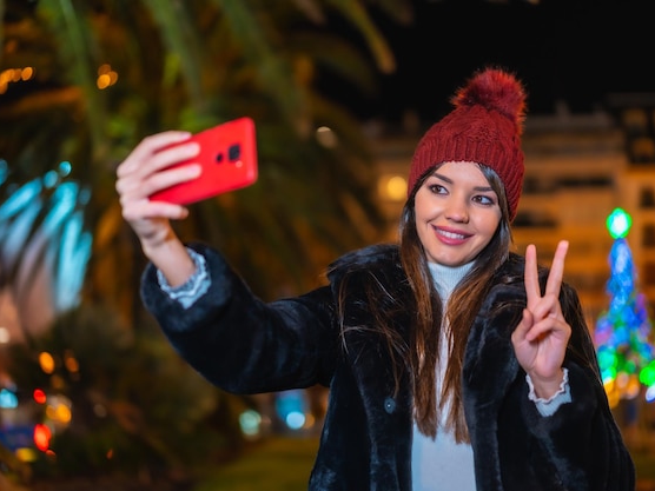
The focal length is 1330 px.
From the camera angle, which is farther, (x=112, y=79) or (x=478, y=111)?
(x=112, y=79)

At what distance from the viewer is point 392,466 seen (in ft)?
10.2

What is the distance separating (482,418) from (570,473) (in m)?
0.24

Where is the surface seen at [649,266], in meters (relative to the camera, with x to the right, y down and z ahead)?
(18.39, 1.21, 75.84)

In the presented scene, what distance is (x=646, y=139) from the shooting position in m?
77.8

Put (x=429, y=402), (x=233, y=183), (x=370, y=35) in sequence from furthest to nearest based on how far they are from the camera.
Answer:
(x=370, y=35) → (x=429, y=402) → (x=233, y=183)

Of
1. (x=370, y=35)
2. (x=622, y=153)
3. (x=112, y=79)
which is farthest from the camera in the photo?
(x=622, y=153)

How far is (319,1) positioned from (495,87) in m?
12.0

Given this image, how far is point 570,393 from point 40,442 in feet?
35.5

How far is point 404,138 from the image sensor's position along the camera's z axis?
75.9 metres

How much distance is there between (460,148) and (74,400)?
1075 centimetres

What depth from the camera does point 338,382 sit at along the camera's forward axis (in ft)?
10.8

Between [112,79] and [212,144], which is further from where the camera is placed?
[112,79]

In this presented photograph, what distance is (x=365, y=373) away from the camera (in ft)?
10.6

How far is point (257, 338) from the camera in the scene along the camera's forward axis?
3.04 meters

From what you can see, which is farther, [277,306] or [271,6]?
[271,6]

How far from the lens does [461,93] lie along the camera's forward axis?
3.76 meters

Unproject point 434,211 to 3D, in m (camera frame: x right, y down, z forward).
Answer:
(0.27, -0.09, 3.40)

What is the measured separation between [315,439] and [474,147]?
2552cm

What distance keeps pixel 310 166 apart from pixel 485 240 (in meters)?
15.5

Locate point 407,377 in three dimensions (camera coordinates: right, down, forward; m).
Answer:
(0.19, 0.32, 3.24)

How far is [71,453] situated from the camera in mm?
13426

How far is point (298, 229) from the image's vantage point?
65.3ft
